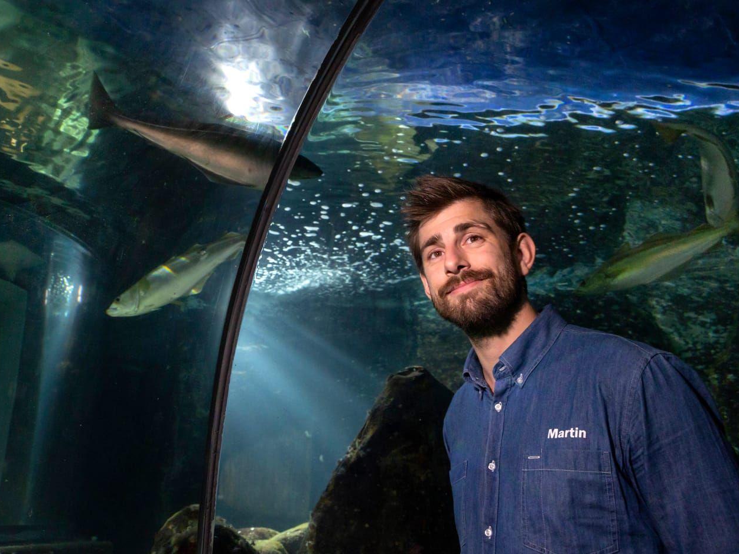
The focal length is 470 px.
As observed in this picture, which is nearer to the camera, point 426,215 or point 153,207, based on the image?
point 153,207

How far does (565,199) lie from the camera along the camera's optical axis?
12019 millimetres

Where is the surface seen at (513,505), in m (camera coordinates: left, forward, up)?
(-0.63, 2.03, -1.00)

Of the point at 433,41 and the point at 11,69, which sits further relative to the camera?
the point at 433,41

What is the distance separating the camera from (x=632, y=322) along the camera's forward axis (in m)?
14.5

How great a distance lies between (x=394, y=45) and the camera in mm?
7047

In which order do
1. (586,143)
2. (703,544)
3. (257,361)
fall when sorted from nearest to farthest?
(703,544)
(586,143)
(257,361)

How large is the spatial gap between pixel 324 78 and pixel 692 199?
40.2 feet

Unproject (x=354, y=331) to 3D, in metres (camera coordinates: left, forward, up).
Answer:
(0.99, 29.75, -3.50)

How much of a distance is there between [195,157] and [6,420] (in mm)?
1305

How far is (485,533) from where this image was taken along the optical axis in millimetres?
2144

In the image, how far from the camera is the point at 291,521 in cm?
3534

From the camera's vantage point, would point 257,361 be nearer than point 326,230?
No

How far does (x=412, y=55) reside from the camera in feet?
24.1

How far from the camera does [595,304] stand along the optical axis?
15.5 meters

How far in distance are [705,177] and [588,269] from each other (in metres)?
9.26

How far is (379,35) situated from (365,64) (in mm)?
721

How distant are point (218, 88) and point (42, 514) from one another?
75.8 inches

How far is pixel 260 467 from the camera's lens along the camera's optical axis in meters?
36.0

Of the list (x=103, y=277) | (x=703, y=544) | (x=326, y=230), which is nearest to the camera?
(x=703, y=544)

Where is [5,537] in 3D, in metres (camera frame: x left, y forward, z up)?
(1.34, 1.69, -0.96)

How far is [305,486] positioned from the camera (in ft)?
125

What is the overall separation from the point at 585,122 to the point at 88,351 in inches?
373
